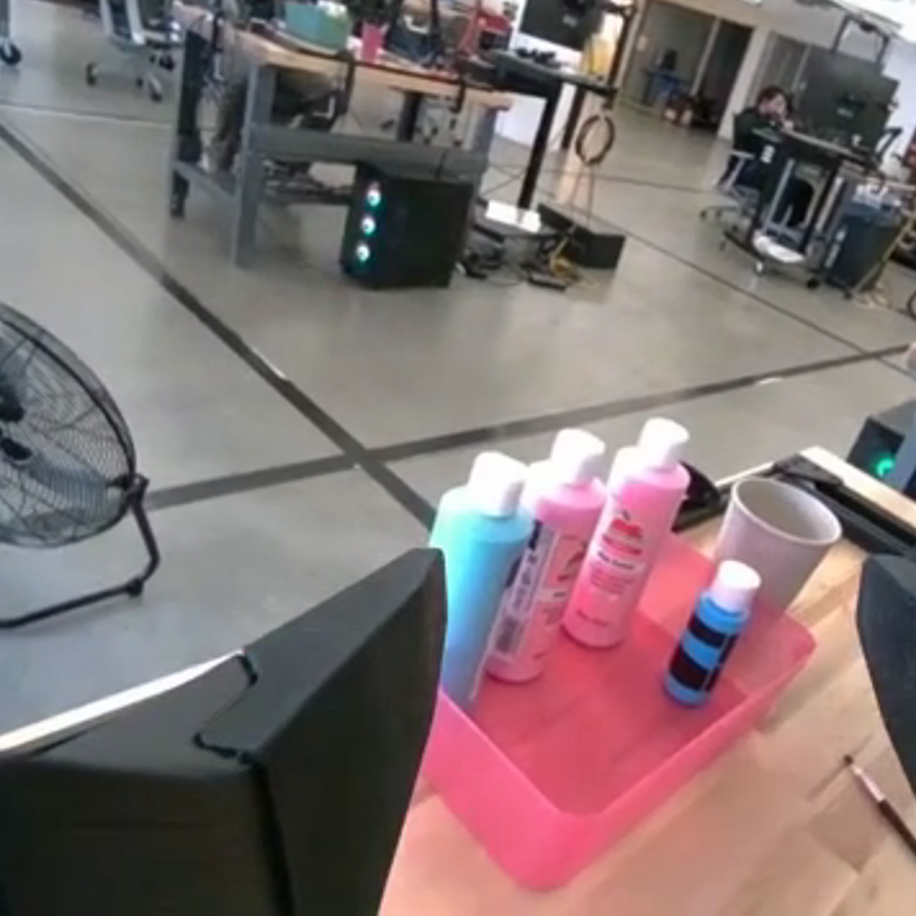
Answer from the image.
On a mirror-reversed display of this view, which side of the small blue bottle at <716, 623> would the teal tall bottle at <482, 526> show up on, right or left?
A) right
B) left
A
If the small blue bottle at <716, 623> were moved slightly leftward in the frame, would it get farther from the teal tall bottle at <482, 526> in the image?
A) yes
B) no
B
